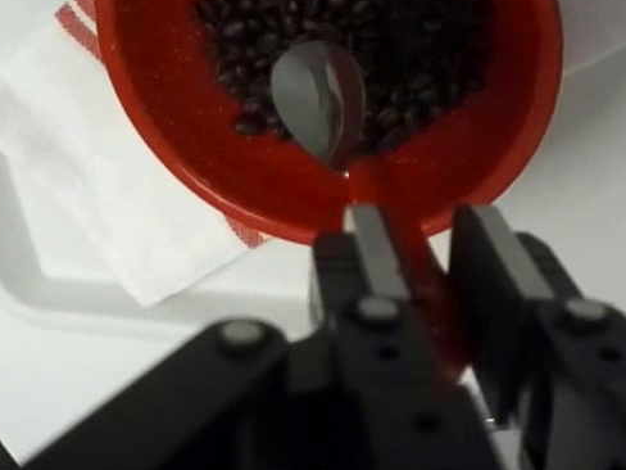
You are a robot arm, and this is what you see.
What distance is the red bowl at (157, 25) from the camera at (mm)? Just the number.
350
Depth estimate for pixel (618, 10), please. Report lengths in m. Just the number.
0.324
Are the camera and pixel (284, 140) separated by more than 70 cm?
No
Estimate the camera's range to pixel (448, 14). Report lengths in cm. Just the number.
33.1
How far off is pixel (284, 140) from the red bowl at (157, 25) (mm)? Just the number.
68
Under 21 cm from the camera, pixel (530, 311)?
Yes
